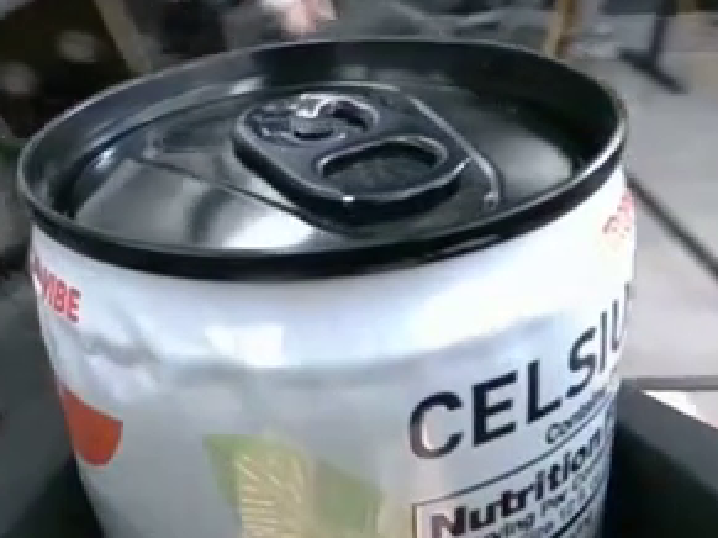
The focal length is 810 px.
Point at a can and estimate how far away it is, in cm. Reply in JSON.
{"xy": [334, 208], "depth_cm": 6.7}
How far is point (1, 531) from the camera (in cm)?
6.3
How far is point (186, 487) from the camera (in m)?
0.067
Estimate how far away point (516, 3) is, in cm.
392.9
